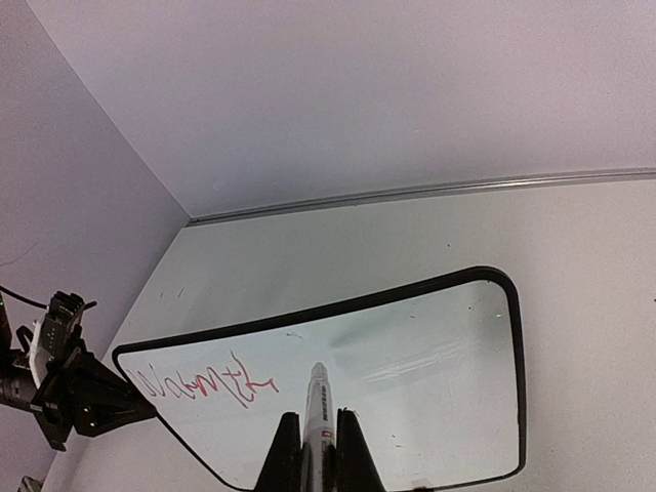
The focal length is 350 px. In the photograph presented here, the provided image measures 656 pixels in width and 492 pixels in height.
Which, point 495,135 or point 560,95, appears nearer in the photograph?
point 560,95

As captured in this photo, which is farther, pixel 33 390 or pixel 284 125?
pixel 284 125

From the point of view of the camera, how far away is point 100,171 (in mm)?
661

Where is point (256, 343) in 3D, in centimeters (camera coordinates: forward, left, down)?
(20.0, 3.8, 5.7)

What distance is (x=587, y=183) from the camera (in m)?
0.40

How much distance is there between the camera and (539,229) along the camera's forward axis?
0.39m

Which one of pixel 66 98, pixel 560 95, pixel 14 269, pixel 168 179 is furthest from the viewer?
pixel 168 179

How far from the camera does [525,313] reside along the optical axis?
13.13 inches

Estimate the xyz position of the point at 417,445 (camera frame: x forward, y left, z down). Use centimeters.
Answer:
(21.8, -6.9, 14.1)

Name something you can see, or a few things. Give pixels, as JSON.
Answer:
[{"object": "white marker", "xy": [318, 402]}]

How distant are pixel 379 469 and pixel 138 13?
701mm

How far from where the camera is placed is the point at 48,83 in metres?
0.54

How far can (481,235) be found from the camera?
17.01 inches

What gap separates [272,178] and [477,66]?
424 mm

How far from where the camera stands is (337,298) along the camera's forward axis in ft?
1.54

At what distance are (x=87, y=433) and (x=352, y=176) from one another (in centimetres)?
53.5

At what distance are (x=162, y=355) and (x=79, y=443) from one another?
0.51 meters

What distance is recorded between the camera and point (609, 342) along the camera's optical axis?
0.862 feet
